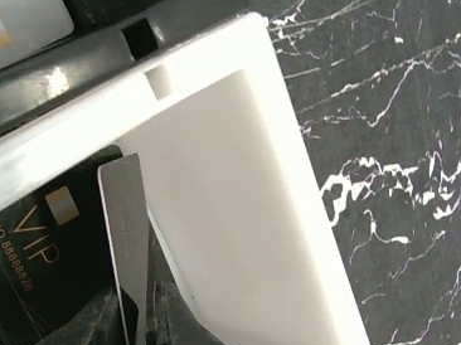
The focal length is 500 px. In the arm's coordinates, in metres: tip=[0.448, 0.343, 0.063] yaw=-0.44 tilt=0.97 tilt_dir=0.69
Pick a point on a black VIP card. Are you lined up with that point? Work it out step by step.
Black VIP card: at (27, 242)
Going straight down, the gripper lands at: (133, 290)
Offset right in the image ≈ -0.023 m
Offset up in the image ≈ 0.014 m
Image right, in the arm's axes = (cos(yaw), sin(yaw)) = (cos(-0.44), sin(-0.44)) = (0.905, -0.426)
Image up, in the arm's axes = (-sin(yaw), cos(yaw)) = (0.426, 0.905)
Move = offset right × image right + offset up × image up = -0.023 × (0.905, -0.426) + 0.014 × (0.426, 0.905) = (-0.015, 0.022) m
Target = tip + move = (0.448, 0.343) + (-0.015, 0.022) = (0.433, 0.365) m
Distance to move = √((-0.015)² + 0.022²) = 0.027 m
Lined up (within 0.02 m)? 0.027 ≥ 0.02, so no
